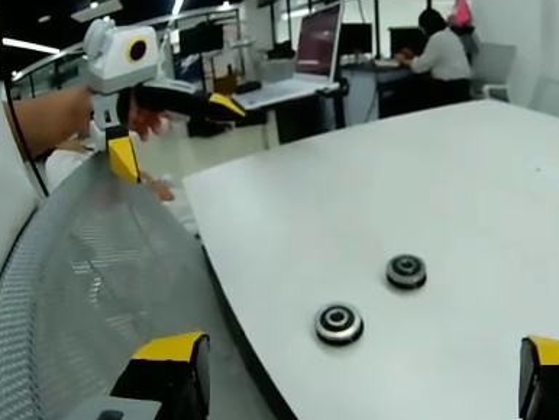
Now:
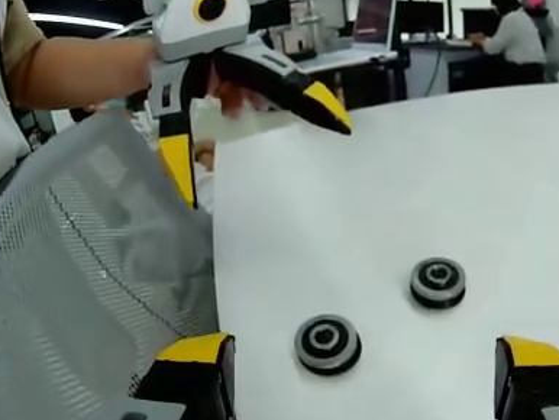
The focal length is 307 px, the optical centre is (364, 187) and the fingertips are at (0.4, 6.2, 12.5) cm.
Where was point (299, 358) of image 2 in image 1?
[317, 334]
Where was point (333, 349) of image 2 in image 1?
[345, 325]
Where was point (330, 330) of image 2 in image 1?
[341, 312]
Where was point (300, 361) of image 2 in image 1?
[318, 336]
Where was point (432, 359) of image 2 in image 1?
[414, 324]
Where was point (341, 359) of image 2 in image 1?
[351, 332]
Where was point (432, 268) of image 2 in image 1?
[401, 261]
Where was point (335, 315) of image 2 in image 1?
[340, 301]
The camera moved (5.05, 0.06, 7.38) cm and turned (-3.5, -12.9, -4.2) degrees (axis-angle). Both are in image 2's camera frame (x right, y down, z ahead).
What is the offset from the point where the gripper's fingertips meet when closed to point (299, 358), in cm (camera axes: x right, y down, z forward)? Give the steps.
Same point in image 1: (317, 334)
Lens distortion: noticeable, but triangulation still works here
Corrected for the turn = (317, 334) rotated by (3.5, 12.9, 4.2) degrees = (377, 309)
Parallax in x = 377 - 299 = 78 px
Pixels from centre = 377 - 364 = 13 px
Depth = (focal length * move right - pixels from centre * move ahead) / parallax = (307 * 5.05 - 13 * 7.38) / 78 = (1550.35 - 95.94) / 78 = 1454.41 / 78 = 18.6 cm
Right of the camera: about -4.5 cm
Down from the camera: about 11.9 cm
From the fingertips = (right, down, depth) - fingertips = (-4.5, 11.9, 18.6) - (0.4, 6.2, 12.5) = (-4.9, 5.7, 6.1) cm
Between the fingers? no
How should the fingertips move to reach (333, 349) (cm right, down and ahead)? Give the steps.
Same point in image 1: (345, 325)
Lens distortion: noticeable, but triangulation still works here
Corrected for the turn = (345, 325) rotated by (3.5, 12.9, 4.2) degrees = (405, 305)
Parallax in x = 405 - 333 = 72 px
Pixels from centre = 405 - 364 = 41 px
Depth = (focal length * move right - pixels from centre * move ahead) / parallax = (307 * 5.05 - 41 * 7.38) / 72 = (1550.35 - 302.58) / 72 = 1247.77 / 72 = 17.3 cm
Right of the camera: about -1.9 cm
Down from the camera: about 10.2 cm
From the fingertips = (right, down, depth) - fingertips = (-1.9, 10.2, 17.3) - (0.4, 6.2, 12.5) = (-2.3, 4.0, 4.8) cm
Between the fingers? no
